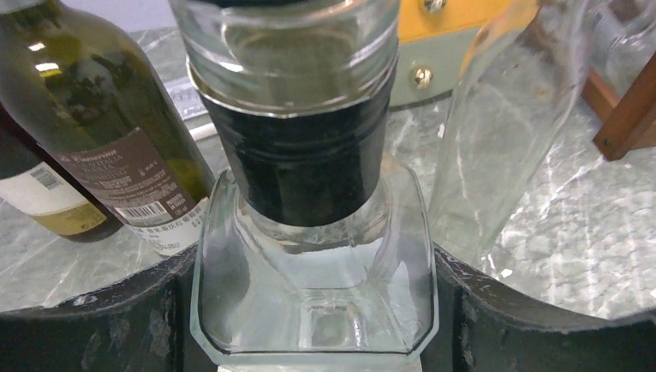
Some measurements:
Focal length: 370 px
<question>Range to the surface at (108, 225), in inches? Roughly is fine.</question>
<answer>about 14in</answer>
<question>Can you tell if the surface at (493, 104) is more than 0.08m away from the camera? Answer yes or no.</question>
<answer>yes</answer>
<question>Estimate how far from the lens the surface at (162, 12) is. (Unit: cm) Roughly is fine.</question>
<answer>about 57cm</answer>
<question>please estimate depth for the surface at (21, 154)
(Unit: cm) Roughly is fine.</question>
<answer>about 27cm</answer>
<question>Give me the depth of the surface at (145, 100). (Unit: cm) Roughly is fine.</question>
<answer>about 21cm</answer>
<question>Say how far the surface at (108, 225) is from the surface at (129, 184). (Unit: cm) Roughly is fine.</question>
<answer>about 16cm</answer>
